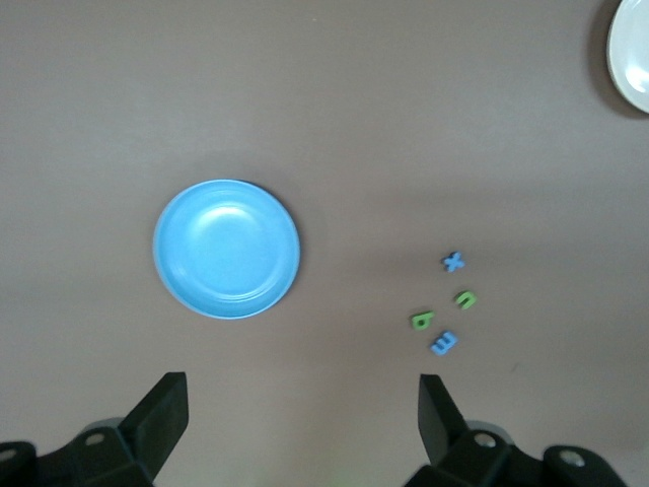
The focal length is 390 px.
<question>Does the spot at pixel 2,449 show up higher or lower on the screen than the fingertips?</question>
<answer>Lower</answer>
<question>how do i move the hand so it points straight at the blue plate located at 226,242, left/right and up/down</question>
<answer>Left: 13.6 centimeters, up: 3.4 centimeters</answer>
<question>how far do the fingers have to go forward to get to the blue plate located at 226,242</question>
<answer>Approx. 40.6 centimeters</answer>
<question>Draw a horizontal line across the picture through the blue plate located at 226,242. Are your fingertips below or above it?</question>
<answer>Below</answer>
